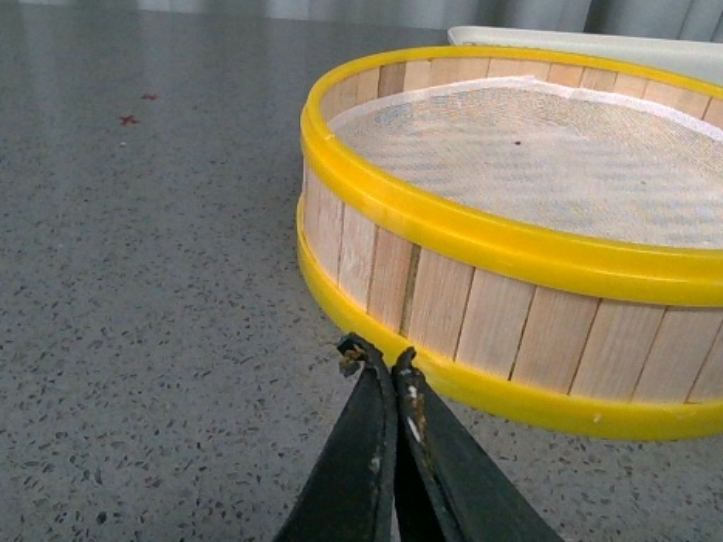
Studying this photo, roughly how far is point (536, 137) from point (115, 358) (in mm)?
244

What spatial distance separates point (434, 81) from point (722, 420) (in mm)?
220

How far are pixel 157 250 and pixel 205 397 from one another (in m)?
0.095

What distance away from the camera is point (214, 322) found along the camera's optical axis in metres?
0.229

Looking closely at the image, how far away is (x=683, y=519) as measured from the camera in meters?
0.176

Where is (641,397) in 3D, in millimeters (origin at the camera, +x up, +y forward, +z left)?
(-38, 191, -84)

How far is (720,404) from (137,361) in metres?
0.187

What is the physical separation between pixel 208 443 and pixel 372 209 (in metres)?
0.086

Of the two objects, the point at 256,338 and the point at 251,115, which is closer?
the point at 256,338

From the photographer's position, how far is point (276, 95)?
0.458 metres

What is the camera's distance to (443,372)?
0.202 metres

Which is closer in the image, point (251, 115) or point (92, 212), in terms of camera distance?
point (92, 212)

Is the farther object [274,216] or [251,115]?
[251,115]

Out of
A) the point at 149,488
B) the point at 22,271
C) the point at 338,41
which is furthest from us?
the point at 338,41

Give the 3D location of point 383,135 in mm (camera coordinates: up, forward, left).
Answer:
(69, 316, -11)

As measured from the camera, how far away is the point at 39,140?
359 mm

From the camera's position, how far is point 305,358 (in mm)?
218

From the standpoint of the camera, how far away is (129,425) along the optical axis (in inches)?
7.23

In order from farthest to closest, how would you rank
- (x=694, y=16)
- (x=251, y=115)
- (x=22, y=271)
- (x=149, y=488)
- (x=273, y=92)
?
(x=694, y=16) → (x=273, y=92) → (x=251, y=115) → (x=22, y=271) → (x=149, y=488)

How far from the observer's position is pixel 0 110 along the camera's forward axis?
0.393 metres

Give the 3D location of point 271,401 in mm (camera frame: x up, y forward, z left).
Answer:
(-42, 199, 29)

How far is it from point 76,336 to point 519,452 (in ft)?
0.507

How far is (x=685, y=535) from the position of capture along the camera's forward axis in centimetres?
17.2
